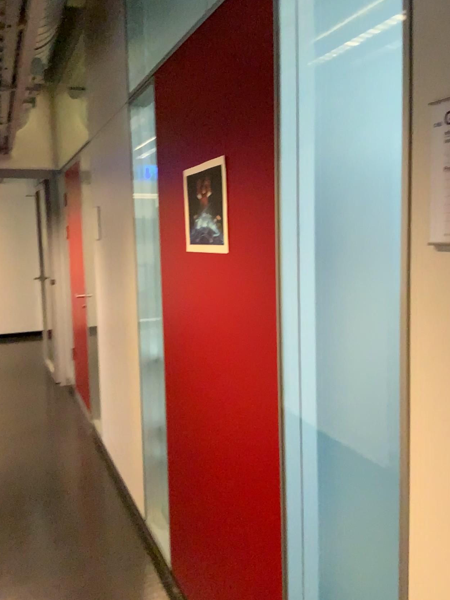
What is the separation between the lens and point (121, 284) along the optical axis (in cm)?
326

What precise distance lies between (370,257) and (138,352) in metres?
1.82

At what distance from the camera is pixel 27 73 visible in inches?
117

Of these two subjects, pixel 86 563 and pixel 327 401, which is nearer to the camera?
pixel 327 401

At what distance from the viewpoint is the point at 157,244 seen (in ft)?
8.77

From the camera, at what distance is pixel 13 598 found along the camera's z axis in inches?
96.5

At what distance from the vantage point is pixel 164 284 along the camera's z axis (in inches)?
87.8

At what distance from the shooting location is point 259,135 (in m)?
1.42

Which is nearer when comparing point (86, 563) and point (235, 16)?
point (235, 16)

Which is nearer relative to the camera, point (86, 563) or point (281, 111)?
point (281, 111)

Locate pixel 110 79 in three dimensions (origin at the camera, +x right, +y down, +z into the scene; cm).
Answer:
(-66, -128, 332)

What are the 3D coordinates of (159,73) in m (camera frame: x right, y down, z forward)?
(-0.24, -0.84, 2.12)

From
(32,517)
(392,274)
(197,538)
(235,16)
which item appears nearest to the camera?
(392,274)

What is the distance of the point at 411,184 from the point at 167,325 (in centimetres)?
146

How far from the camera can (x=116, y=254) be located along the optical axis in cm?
332

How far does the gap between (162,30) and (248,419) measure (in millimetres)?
2040

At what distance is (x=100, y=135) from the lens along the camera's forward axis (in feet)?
11.1

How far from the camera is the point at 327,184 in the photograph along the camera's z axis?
135 centimetres

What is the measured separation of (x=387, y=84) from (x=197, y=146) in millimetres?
814

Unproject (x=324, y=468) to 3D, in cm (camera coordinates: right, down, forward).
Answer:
(24, 41, 141)

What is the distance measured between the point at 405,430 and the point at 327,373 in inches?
16.9

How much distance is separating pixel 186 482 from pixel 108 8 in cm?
275

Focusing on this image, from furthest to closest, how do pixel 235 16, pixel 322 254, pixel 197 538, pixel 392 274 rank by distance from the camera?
pixel 197 538 > pixel 235 16 > pixel 322 254 > pixel 392 274
